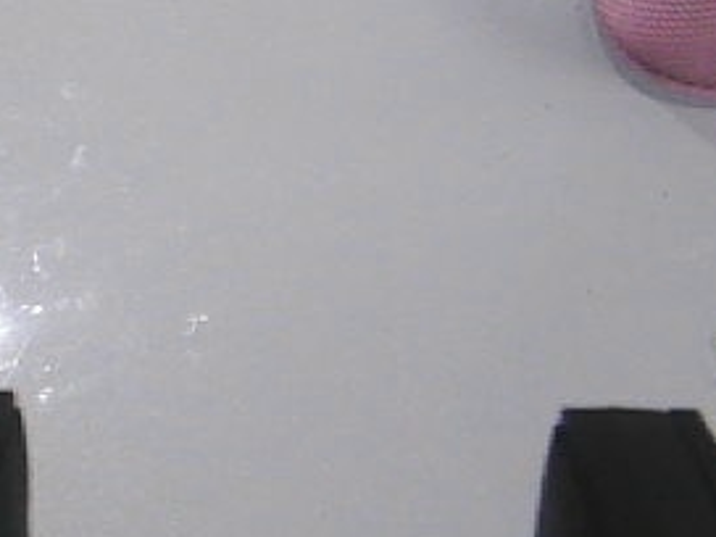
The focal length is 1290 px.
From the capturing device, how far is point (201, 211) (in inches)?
16.43

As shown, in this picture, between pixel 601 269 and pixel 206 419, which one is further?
pixel 601 269

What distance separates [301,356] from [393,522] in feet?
0.19

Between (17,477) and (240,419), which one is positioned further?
(240,419)

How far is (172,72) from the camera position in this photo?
0.45 metres

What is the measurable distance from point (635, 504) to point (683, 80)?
36.5cm

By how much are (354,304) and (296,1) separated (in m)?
0.13

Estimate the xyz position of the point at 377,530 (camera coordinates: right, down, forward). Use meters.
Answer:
(0.005, 0.072, 0.364)

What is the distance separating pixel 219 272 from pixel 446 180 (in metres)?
0.08

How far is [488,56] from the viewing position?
1.496ft

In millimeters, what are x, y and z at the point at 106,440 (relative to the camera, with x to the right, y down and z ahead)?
(-73, 50, 375)

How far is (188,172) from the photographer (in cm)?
42.5

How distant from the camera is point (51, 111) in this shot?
1.431 ft

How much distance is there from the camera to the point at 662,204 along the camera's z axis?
0.42m

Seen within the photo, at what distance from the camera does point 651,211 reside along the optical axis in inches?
16.68

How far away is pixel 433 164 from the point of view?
431 mm

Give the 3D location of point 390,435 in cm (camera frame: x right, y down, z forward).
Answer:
(0.9, 4.8, 37.9)

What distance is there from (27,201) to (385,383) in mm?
131

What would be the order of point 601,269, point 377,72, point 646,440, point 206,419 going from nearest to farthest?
1. point 646,440
2. point 206,419
3. point 601,269
4. point 377,72

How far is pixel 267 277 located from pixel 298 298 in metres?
0.01

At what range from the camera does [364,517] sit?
36.6 cm

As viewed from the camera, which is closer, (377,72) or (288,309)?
(288,309)

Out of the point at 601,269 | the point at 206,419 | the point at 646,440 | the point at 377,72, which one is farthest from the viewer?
the point at 377,72
